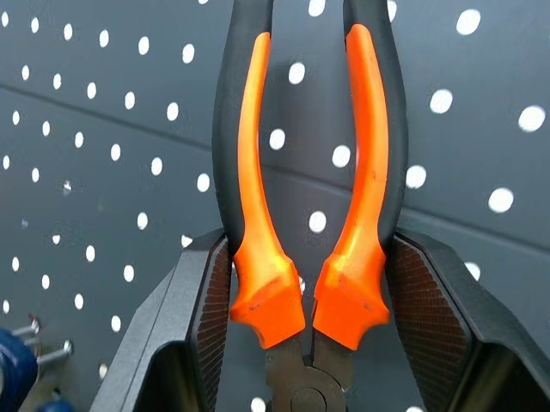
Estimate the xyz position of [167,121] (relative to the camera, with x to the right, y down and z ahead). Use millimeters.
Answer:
(-44, -35, 143)

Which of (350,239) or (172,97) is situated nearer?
(350,239)

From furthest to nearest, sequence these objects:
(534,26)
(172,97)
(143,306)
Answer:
(172,97)
(534,26)
(143,306)

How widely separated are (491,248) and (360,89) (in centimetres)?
6.8

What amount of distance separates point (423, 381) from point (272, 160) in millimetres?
86

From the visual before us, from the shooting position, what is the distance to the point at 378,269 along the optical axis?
83mm

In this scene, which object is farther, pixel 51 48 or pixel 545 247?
pixel 51 48

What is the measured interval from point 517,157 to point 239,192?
8.8 centimetres

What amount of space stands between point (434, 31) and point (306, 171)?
0.206 feet

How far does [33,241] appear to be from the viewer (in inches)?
6.75

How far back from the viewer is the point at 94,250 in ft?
0.513

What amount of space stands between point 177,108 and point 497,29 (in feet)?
0.384

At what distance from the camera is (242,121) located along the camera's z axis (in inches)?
3.34

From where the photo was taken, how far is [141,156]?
0.484 feet

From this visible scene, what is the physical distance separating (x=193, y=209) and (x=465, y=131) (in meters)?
0.102

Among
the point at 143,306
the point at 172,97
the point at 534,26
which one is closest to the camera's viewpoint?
the point at 143,306

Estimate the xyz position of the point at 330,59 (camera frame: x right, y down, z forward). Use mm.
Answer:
(22, -53, 122)

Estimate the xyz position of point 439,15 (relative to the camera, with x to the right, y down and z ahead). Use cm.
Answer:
(5.6, -6.3, 11.0)

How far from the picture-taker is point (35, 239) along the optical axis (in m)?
0.171

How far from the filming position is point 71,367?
6.35 inches

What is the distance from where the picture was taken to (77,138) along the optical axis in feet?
0.532

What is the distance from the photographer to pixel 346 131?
0.395ft

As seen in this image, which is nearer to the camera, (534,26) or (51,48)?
(534,26)
